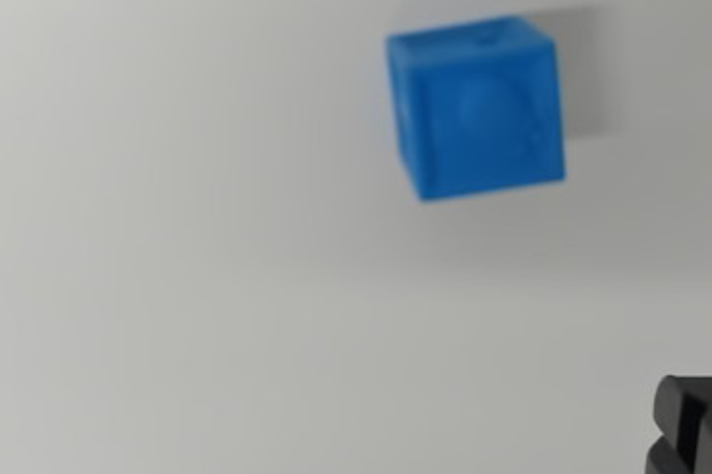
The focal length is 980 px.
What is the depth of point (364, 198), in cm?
41.5
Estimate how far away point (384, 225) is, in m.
0.418
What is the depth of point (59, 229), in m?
0.415
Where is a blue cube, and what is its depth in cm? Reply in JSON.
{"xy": [476, 88], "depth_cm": 35.5}
